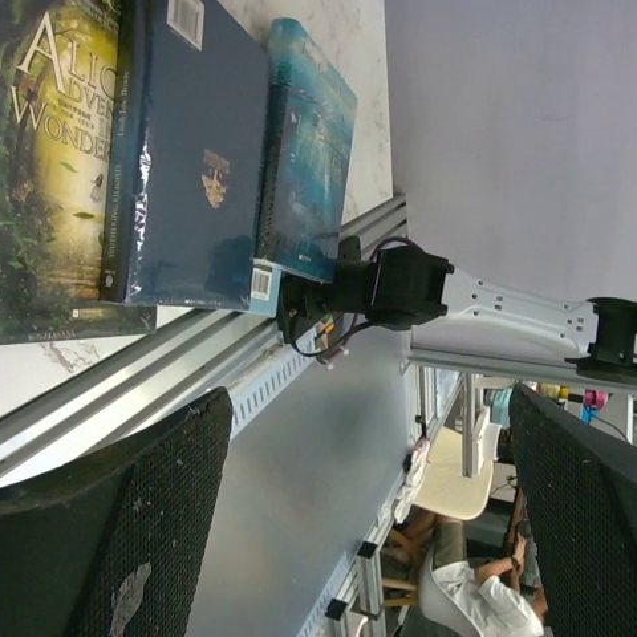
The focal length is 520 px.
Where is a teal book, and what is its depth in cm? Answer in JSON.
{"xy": [313, 102], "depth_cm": 49.5}
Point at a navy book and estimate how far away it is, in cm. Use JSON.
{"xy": [193, 72], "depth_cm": 34.1}
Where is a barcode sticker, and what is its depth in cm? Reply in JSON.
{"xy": [189, 27], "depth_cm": 33.0}
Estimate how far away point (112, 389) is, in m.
0.368
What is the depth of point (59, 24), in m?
0.261
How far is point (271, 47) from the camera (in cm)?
45.8
